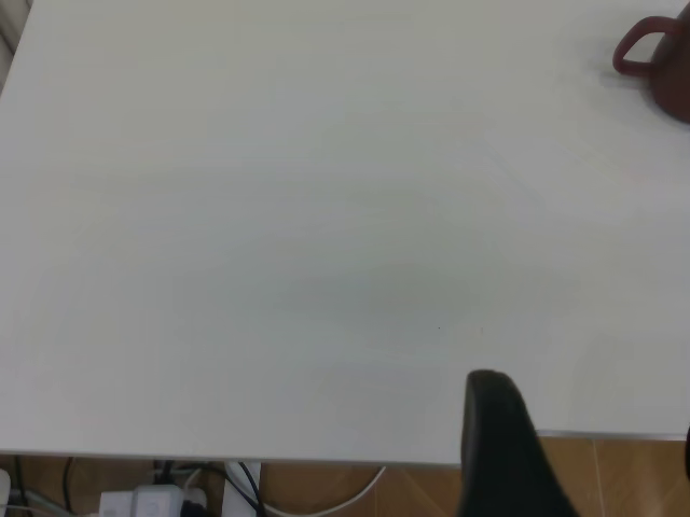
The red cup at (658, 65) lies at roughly 55.4 cm from the camera.
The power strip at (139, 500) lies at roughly 126.6 cm from the camera.
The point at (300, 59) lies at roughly 58.8 cm from the camera.
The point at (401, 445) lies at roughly 44.7 cm from the camera.
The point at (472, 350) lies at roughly 47.5 cm from the camera.
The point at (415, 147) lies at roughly 54.9 cm from the camera.
